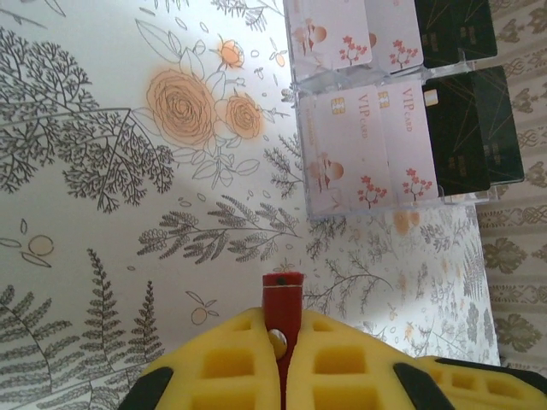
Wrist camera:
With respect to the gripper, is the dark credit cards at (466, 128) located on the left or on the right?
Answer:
From what I can see, right.
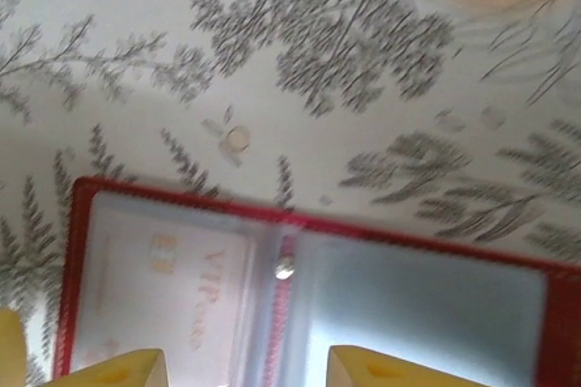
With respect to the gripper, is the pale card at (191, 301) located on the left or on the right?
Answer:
From what I can see, left.
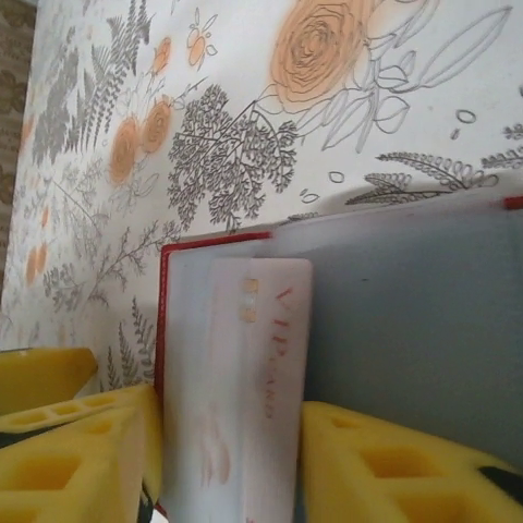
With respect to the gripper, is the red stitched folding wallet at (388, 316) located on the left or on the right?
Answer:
From what I can see, right.
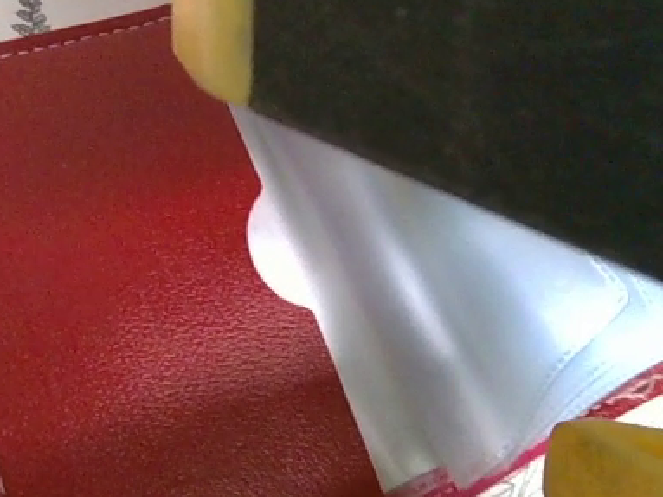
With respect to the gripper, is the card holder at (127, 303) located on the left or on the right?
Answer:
From what I can see, left.
